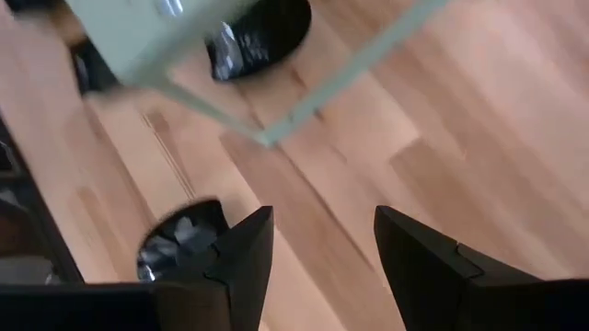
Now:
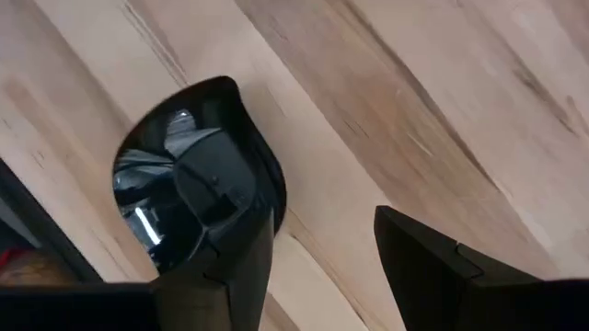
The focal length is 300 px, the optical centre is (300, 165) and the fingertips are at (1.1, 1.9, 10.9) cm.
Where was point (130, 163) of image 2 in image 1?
[152, 246]
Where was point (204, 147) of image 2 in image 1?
[198, 238]
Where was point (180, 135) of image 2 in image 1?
[185, 230]
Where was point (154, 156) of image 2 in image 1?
[167, 241]
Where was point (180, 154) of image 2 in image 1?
[183, 242]
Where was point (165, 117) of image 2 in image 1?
[177, 218]
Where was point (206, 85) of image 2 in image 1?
[203, 204]
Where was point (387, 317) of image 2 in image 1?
out of view
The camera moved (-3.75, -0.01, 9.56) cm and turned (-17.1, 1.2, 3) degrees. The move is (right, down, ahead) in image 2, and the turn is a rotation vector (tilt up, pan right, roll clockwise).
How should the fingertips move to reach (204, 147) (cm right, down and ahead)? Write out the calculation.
In image 1: (198, 238)
Lens distortion: small
Corrected for the turn = (198, 238) rotated by (17.1, -1.2, -3) degrees = (196, 153)
Disparity in x = 196 - 204 = -8 px, too small to triangulate
Depth ≈ 14.6 cm
Right of the camera = (x - centre x) × depth / focal length = (204 - 300) × 14.6 / 300 = -4.7 cm
Down from the camera = (y - centre y) × depth / focal length = (147 - 165) × 14.6 / 300 = -0.9 cm
Offset = (right, down, depth) - fingertips = (-4.7, -0.9, 14.6) - (1.1, 1.9, 10.9) = (-5.8, -2.8, 3.7) cm
Between the fingers? no
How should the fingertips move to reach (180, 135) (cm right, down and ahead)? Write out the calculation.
In image 1: (185, 230)
Lens distortion: small, but the parallax is too slight for a reliable depth
Depth ≈ 14.5 cm
Right of the camera = (x - centre x) × depth / focal length = (180 - 300) × 14.5 / 300 = -5.8 cm
Down from the camera = (y - centre y) × depth / focal length = (135 - 165) × 14.5 / 300 = -1.4 cm
Offset = (right, down, depth) - fingertips = (-5.8, -1.4, 14.5) - (1.1, 1.9, 10.9) = (-6.9, -3.3, 3.6) cm
Between the fingers? no
